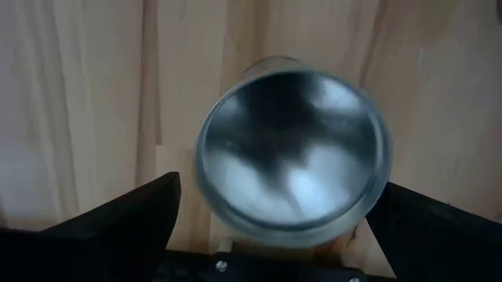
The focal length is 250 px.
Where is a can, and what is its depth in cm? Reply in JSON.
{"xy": [292, 153], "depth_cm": 8.5}
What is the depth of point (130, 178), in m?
0.20
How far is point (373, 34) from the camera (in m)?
0.16
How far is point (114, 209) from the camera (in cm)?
7.0
